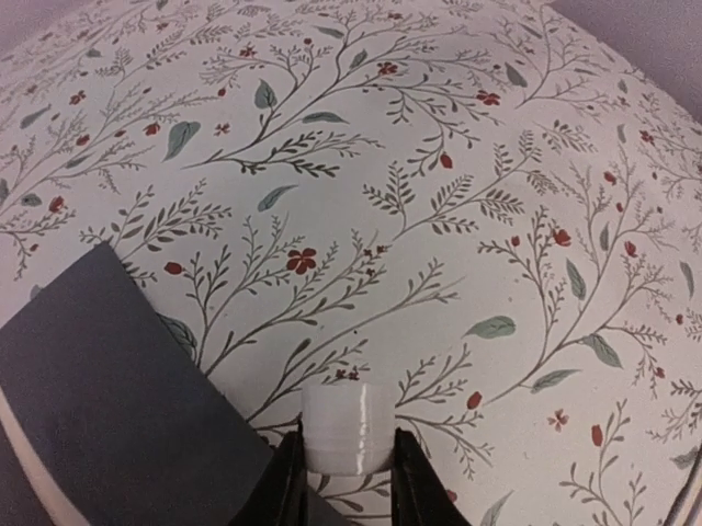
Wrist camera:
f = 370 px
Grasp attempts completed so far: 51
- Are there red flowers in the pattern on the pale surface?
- Yes, the pattern on the pale surface includes red flowers.
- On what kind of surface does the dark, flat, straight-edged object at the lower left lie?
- On a floral-patterned surface
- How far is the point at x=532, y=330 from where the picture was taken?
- Estimated at 16.2 cm.
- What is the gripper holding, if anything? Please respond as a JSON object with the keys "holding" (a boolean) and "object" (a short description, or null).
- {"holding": true, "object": "small white cylindrical object"}
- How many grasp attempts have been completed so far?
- 51 grasp attempts
